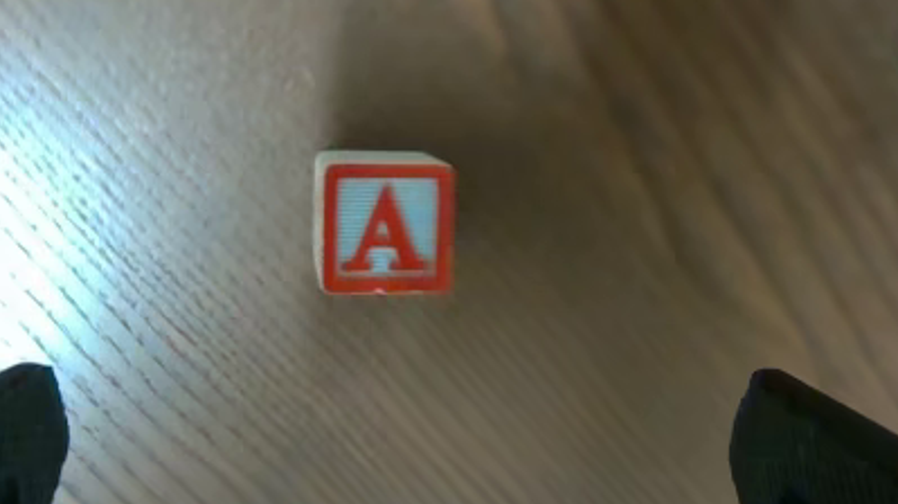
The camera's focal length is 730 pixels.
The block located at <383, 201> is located 7.4cm from the end effector's fingertips.
